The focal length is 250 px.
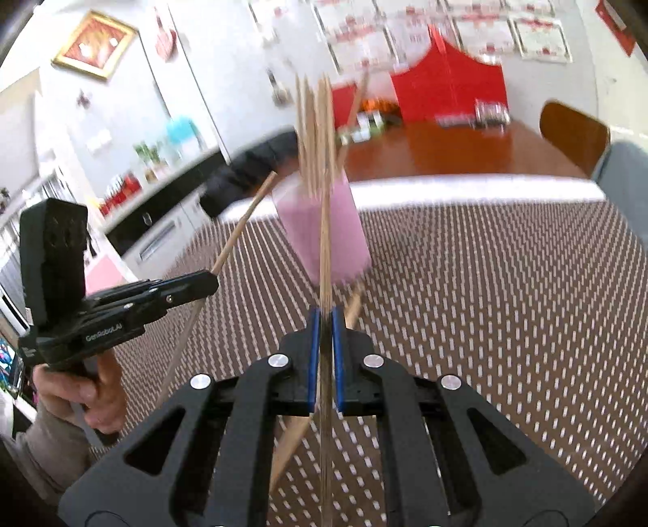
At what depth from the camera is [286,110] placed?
1085mm

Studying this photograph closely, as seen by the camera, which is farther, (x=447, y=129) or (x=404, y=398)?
(x=447, y=129)

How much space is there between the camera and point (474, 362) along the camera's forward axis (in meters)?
0.15

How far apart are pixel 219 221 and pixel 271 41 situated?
95.5 centimetres

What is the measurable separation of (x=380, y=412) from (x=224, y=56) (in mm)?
1499

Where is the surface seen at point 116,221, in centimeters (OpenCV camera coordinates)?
(-92.8, -12.9, 81.7)

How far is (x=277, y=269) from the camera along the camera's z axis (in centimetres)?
33.6

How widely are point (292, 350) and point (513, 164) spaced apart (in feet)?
1.64

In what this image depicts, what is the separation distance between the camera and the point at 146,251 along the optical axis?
37.60 inches

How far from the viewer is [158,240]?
1016 mm

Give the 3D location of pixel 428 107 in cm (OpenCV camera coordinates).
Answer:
(35.5, -49.1, 70.8)

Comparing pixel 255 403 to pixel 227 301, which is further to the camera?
pixel 227 301

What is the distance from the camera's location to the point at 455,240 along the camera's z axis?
0.866 ft

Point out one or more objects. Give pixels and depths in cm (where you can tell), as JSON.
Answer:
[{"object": "chair", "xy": [575, 134]}, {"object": "cup", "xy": [344, 239], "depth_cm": 25.6}, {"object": "brown patterned mat", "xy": [486, 304], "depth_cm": 18.7}]

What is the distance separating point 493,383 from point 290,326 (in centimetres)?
20.0

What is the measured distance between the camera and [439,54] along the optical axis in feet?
1.81

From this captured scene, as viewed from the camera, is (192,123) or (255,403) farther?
(192,123)

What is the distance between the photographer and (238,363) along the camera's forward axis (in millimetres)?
229
